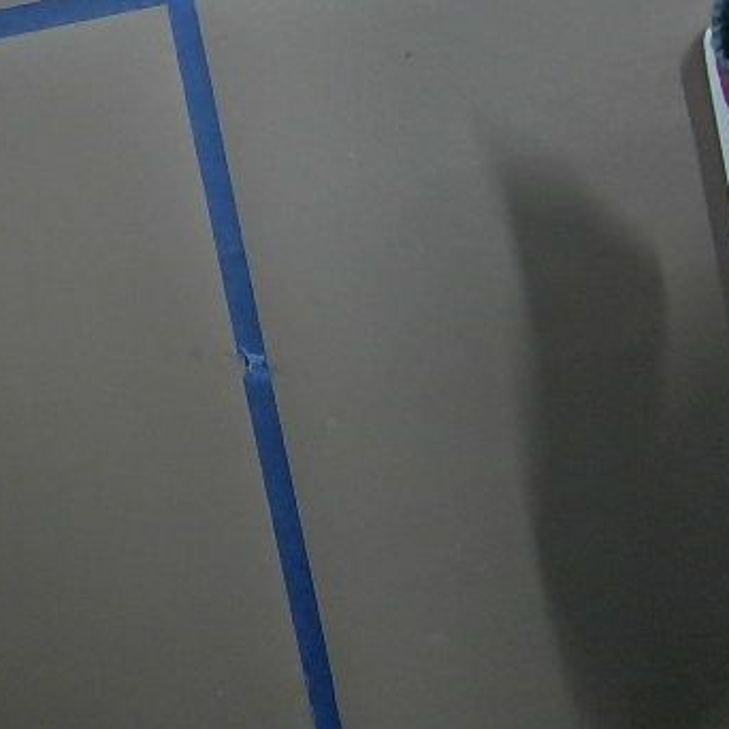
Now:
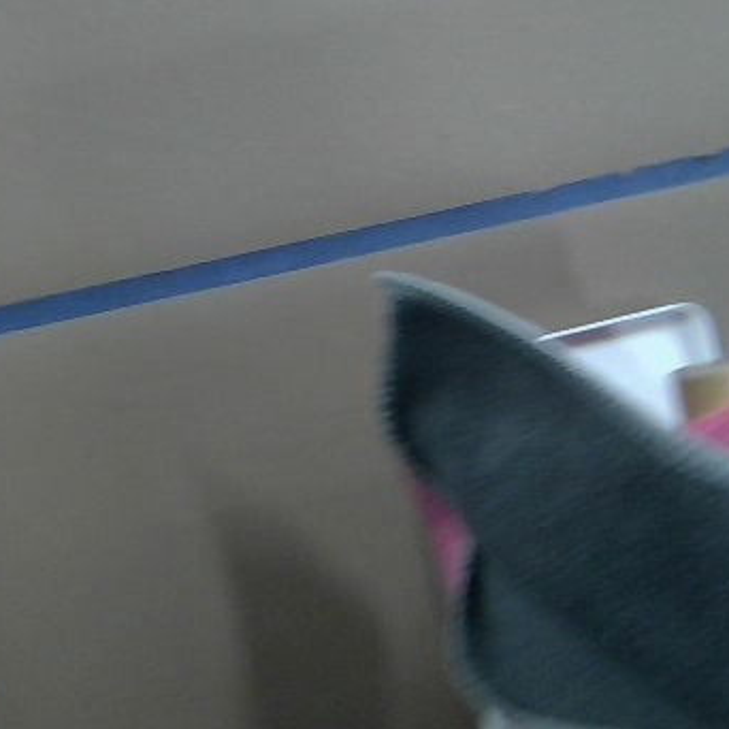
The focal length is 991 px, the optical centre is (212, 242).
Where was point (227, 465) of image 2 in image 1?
[513, 112]
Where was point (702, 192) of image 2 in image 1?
out of view
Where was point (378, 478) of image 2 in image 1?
[664, 127]
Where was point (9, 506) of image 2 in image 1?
[299, 149]
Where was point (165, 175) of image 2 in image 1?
out of view
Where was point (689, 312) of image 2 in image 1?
out of view
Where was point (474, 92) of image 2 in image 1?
out of view
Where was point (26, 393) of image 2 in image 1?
[314, 38]
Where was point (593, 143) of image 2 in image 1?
out of view
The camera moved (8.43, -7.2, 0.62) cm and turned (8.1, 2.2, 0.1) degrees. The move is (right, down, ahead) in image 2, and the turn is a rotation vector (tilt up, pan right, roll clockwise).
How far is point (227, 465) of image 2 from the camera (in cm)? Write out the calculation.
Match in image 1: (513, 112)
Lens distortion: small
Without the rotation = (513, 112) rotated by (-8.1, -2.2, -0.1) degrees = (469, 253)
Shift in x = 469 - 227 = 242 px
Pixels from centre = 469 - 212 = 257 px
Depth = (focal length · move right - pixels from centre · move ahead) / shift = (991 · 8.43 - 257 · 0.62) / 242 = (8354.13 - 159.34) / 242 = 8194.79 / 242 = 33.9 cm
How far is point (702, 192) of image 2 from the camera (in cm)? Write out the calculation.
Match in image 1: out of view, so can't triangulate
Depth by eye ≈ 35.7 cm
